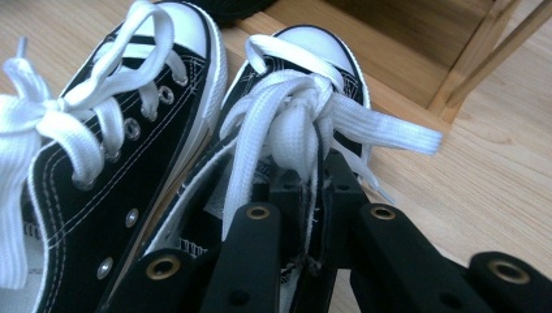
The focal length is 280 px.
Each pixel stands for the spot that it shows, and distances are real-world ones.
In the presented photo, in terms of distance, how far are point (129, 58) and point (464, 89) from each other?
8.66 inches

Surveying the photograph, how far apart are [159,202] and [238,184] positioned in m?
0.079

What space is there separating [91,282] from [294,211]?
0.089m

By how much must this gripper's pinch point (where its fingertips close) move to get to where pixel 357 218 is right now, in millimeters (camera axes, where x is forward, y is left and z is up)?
(-39, -12, -10)

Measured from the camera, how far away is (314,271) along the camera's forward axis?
8.5 cm

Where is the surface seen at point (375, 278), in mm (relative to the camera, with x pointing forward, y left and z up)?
(61, -22, -27)

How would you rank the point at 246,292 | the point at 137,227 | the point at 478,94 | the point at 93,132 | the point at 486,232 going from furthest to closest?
the point at 478,94, the point at 486,232, the point at 137,227, the point at 93,132, the point at 246,292

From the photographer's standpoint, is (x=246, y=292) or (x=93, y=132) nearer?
(x=246, y=292)

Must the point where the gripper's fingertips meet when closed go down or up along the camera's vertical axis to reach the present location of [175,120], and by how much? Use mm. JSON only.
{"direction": "up", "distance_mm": 25}

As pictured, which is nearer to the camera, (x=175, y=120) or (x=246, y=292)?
(x=246, y=292)

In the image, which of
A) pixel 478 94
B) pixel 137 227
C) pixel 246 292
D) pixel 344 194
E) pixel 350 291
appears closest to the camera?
pixel 246 292

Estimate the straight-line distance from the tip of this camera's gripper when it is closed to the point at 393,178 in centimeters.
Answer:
10.8

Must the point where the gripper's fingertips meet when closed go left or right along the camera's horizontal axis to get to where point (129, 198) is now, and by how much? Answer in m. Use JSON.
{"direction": "left", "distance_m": 0.073}

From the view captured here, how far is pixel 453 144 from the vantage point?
0.688ft

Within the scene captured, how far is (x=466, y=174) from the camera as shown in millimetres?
199

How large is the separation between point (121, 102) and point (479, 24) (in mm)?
321

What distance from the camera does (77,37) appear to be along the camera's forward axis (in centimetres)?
22.4

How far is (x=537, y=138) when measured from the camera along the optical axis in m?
0.219

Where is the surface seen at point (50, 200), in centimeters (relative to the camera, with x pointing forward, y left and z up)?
(8.7, 7.0, -1.4)

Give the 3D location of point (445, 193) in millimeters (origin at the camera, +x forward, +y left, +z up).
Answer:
(190, -115, -25)

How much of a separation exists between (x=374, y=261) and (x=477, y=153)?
19.5cm

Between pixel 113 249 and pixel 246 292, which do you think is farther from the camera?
pixel 113 249

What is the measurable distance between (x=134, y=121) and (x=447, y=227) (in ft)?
0.626

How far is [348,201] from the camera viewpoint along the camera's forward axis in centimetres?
7.8

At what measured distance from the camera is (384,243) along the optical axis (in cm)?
6.1

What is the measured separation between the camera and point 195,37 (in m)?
0.174

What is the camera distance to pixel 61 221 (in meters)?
0.091
